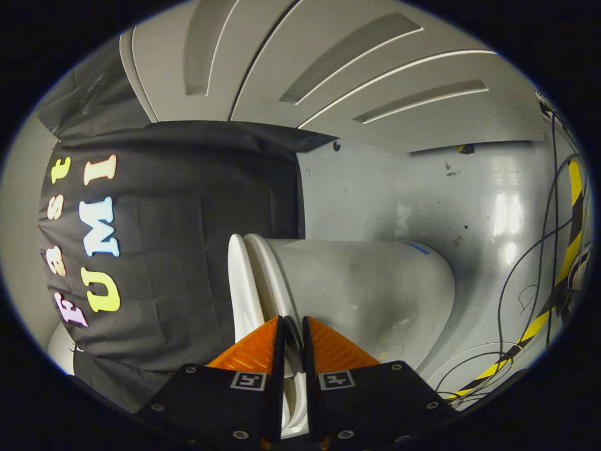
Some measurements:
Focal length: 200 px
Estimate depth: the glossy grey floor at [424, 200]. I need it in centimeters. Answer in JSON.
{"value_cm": 37.9}
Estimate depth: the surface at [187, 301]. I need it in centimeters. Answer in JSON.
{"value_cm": 84.9}
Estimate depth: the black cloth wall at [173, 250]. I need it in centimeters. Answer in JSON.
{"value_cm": 81.1}
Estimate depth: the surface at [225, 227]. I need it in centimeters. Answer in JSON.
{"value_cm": 93.3}
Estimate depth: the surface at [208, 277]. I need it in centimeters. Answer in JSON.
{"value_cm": 90.2}
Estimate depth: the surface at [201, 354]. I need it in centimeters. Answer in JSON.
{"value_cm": 88.3}
